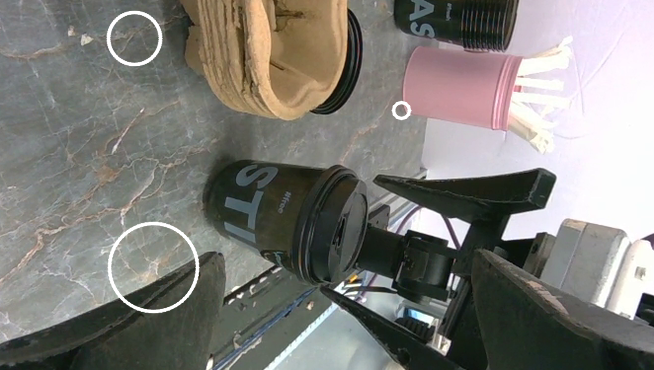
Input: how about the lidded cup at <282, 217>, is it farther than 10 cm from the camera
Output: Yep
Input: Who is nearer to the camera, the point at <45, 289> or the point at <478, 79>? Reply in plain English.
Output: The point at <45, 289>.
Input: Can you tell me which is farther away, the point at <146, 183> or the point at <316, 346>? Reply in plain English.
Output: the point at <316, 346>
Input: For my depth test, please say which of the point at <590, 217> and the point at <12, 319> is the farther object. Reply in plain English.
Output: The point at <590, 217>, it's more distant.
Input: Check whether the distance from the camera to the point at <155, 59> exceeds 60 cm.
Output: Nope
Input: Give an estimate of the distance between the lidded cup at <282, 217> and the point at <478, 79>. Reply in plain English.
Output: Roughly 41.9 cm in a straight line.
